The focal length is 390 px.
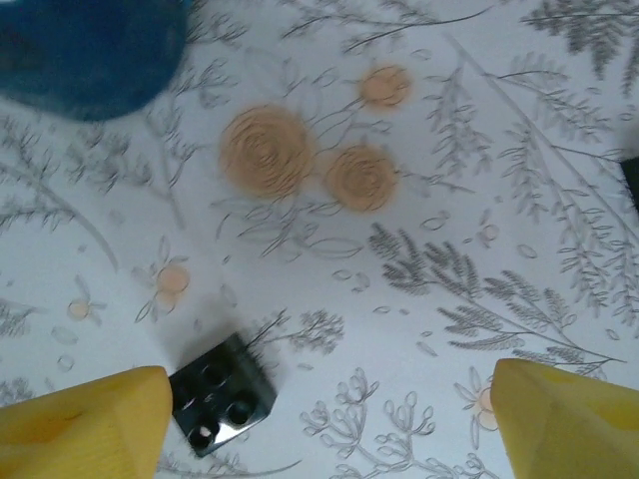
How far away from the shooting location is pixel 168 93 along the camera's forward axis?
16.4 centimetres

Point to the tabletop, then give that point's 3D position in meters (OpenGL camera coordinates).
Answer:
[449,200], at (0.052, 0.016, -0.159)

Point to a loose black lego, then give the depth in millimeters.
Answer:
(222, 394), 139 millimeters

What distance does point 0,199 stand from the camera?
165 millimetres

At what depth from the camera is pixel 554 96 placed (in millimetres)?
158

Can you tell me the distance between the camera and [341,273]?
0.523ft

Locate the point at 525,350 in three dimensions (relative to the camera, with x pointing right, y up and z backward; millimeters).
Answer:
(82, -45, -156)

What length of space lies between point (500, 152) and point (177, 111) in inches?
5.35

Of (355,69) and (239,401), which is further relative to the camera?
(355,69)

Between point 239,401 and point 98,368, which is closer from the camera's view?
point 239,401

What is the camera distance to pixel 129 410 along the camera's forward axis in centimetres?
7.7

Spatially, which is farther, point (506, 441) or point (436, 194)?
point (436, 194)

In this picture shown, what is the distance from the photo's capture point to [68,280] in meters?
0.163

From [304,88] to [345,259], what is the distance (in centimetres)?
7.4

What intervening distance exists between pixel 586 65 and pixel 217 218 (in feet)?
0.541

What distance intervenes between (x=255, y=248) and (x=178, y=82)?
78mm

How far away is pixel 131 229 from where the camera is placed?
0.163 metres

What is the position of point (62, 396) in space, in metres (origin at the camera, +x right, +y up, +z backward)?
(-0.051, -0.031, -0.076)

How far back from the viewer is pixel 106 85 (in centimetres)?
13.6
